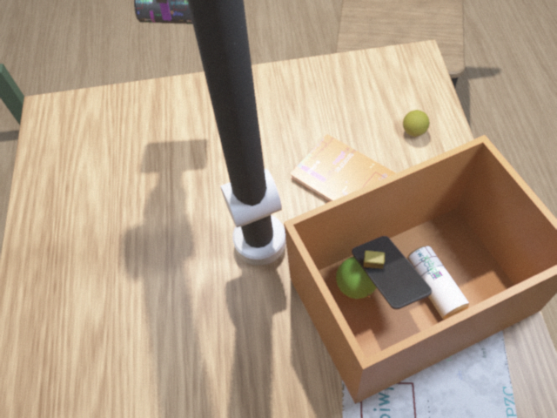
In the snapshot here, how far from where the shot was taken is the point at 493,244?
106.3 cm

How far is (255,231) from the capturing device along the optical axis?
103.3 centimetres

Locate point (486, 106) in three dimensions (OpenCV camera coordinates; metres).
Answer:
(0.876, -0.431, 2.377)

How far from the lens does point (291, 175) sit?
3.943 ft

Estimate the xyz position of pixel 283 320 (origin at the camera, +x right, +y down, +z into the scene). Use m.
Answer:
(0.009, 0.207, 1.049)

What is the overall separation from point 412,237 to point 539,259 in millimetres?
246

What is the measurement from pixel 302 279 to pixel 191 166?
0.431m

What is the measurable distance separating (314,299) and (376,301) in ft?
0.601

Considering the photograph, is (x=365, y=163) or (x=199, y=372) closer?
(x=199, y=372)

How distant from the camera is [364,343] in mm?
1011

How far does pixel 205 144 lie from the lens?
1.276m

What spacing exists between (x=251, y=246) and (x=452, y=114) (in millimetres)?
560

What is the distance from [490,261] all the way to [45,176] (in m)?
0.959

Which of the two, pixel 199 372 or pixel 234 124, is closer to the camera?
pixel 234 124

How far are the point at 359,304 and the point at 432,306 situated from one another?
134 millimetres

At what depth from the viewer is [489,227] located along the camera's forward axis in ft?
3.447

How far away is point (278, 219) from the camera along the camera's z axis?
3.810 ft

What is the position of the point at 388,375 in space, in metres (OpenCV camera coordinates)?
(0.174, 0.263, 0.888)

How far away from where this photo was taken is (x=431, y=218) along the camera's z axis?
1.125 m

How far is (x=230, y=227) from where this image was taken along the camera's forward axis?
3.803 feet

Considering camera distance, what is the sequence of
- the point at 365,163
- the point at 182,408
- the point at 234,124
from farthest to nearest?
the point at 365,163, the point at 182,408, the point at 234,124

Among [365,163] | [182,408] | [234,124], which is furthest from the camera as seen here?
[365,163]
